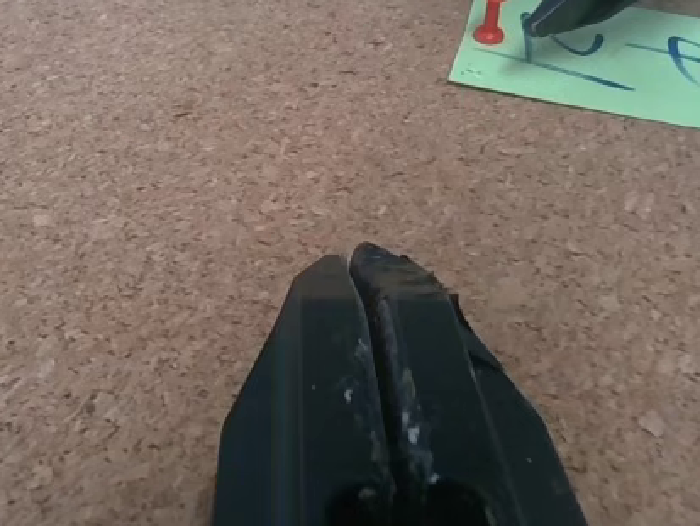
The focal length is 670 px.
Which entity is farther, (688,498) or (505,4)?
(505,4)

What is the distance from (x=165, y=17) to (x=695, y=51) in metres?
0.14

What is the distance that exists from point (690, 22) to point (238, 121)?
0.401 ft

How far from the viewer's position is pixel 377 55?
0.16m

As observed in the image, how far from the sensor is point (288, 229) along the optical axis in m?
0.12

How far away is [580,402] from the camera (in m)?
0.10

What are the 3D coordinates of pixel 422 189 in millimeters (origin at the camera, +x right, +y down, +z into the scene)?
(14, -14, 131)

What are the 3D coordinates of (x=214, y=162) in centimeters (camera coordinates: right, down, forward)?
(-2.8, -2.1, 13.4)

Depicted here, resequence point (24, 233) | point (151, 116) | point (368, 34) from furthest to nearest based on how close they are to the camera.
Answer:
point (368, 34)
point (151, 116)
point (24, 233)

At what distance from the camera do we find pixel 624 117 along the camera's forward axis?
0.489 ft

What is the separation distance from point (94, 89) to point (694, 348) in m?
0.13

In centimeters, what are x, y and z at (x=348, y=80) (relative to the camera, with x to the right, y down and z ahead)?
(0.0, -4.3, 15.5)

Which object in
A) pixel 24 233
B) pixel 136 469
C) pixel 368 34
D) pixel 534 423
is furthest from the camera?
pixel 368 34

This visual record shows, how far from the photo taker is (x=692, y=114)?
0.15 meters

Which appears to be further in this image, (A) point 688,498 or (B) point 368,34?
(B) point 368,34

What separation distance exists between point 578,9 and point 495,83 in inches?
0.93

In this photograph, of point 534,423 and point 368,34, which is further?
point 368,34

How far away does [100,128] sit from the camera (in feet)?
0.46

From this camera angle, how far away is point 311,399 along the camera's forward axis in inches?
2.60

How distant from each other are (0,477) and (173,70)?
0.10 m

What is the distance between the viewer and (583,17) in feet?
0.50

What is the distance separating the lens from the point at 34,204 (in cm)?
12.4

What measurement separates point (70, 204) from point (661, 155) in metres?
0.12
